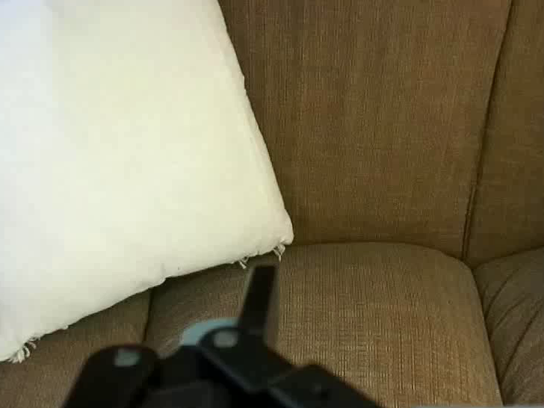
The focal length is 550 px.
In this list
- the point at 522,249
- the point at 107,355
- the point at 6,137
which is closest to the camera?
the point at 107,355

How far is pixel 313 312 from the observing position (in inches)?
30.73

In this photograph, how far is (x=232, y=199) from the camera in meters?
0.758

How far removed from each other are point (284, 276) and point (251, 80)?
0.295 m

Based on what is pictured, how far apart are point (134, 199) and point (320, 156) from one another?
0.956 ft

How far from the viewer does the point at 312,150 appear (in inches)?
32.84

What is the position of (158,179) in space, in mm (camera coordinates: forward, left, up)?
(697, 139, 30)

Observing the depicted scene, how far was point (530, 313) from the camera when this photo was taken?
794 millimetres

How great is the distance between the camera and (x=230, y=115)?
2.387 ft

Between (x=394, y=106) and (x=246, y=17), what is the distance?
9.59 inches

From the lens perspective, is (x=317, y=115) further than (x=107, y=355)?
Yes

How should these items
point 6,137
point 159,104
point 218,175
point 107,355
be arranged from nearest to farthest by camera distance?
1. point 107,355
2. point 6,137
3. point 159,104
4. point 218,175

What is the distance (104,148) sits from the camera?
2.160 ft

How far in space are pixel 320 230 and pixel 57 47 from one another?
46.3 cm

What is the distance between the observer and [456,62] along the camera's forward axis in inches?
30.57

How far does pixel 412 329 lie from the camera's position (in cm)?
74.6

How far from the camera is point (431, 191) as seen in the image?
863mm

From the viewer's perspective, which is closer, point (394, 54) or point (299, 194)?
point (394, 54)

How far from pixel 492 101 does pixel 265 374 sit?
0.800 m

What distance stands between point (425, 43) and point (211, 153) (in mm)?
336

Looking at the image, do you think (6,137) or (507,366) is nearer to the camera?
(6,137)

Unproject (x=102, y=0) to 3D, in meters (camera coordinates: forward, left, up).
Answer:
(0.629, 0.183, 0.222)

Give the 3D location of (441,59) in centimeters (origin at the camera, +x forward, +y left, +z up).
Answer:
(77.5, -24.2, 20.7)
